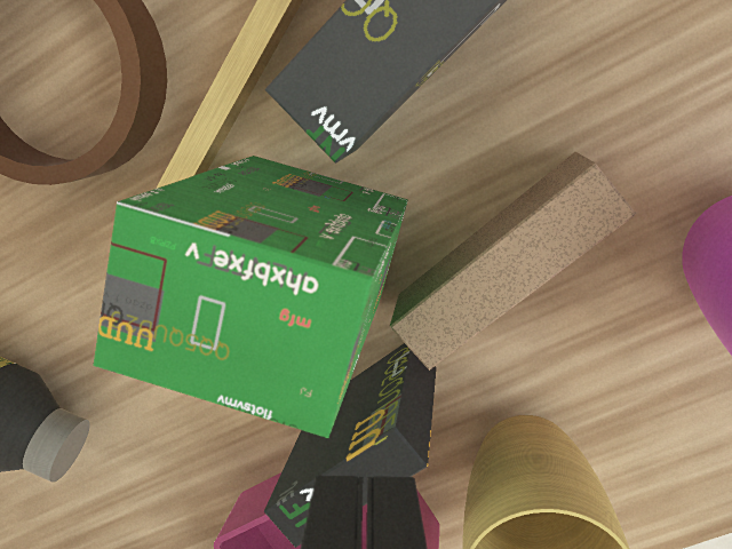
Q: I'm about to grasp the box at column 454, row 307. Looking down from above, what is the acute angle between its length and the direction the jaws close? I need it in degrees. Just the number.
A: 43
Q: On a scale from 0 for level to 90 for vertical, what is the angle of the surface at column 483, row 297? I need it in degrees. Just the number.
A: 0
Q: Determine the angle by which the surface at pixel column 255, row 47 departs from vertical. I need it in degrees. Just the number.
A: 89
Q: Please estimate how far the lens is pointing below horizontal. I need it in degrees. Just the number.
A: 72
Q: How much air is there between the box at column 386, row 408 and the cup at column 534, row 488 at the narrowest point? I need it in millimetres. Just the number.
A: 29
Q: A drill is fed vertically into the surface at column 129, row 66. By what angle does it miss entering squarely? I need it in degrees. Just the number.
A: 0
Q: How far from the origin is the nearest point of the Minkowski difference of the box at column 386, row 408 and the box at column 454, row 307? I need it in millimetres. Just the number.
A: 9
